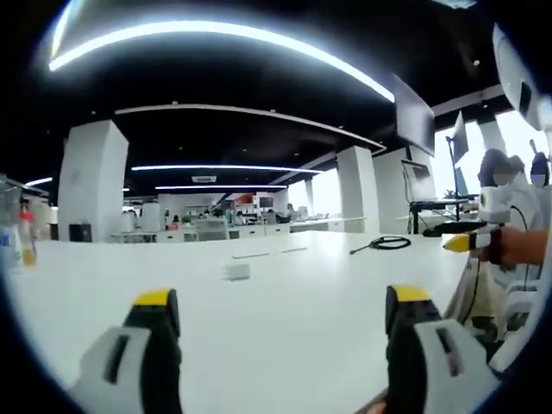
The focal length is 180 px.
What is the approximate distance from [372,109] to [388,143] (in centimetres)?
191.5

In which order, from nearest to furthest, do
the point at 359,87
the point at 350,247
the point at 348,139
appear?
the point at 350,247
the point at 359,87
the point at 348,139

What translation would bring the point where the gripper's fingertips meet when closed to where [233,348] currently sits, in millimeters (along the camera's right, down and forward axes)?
(-46, 97, 17)

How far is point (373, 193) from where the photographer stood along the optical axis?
4.38 m

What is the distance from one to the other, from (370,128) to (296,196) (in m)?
3.43

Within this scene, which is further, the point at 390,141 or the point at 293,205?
the point at 293,205

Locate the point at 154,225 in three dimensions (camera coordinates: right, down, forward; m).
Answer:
(-1.728, 0.271, 2.071)

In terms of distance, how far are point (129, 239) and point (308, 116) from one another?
394.8 centimetres

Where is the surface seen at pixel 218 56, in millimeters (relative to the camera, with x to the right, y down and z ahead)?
(-760, -1849, 1585)

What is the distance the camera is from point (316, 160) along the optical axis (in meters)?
5.58

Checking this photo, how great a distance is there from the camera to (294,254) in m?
0.61

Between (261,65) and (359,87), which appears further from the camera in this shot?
(359,87)

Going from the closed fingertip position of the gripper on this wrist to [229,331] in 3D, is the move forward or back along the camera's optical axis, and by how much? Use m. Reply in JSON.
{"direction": "forward", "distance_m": 0.049}

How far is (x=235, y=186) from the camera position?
19.368 feet

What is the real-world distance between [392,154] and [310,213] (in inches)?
130.68

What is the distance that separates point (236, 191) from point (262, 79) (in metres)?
4.36

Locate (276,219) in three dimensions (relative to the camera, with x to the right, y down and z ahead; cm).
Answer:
(-7.4, 28.1, 375.8)

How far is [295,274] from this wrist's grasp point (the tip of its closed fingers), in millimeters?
291

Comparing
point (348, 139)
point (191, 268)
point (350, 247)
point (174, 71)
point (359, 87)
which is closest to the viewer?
point (191, 268)

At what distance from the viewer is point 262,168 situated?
18.520 feet

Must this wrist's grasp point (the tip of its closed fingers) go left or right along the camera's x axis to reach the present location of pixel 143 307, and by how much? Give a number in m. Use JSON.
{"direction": "left", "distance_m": 0.072}

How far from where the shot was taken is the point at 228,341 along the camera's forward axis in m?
0.15

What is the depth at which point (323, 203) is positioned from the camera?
6039mm

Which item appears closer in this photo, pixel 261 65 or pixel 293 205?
pixel 261 65

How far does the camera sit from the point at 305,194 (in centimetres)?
617.5

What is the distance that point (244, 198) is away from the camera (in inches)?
245.70

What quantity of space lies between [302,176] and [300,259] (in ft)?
18.81
